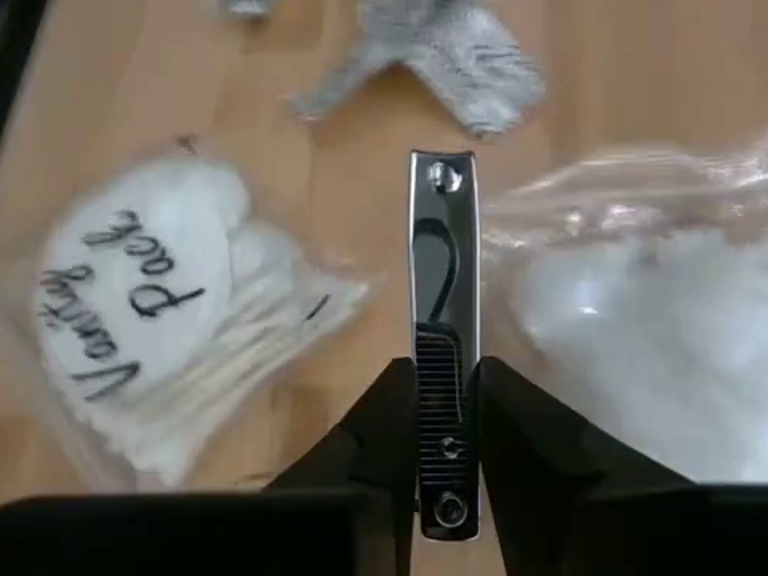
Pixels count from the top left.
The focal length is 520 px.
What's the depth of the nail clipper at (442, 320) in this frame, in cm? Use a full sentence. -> The nail clipper at (442, 320) is at a depth of 10.3 cm.
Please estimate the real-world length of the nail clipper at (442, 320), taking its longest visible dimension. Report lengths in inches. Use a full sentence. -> From one end to the other, the nail clipper at (442, 320) is roughly 3.0 in.
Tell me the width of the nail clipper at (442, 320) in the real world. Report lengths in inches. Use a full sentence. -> The real-world width of the nail clipper at (442, 320) is close to 0.5 in.
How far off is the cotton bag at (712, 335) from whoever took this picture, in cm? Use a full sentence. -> The distance from the camera to the cotton bag at (712, 335) is 11.5 cm.
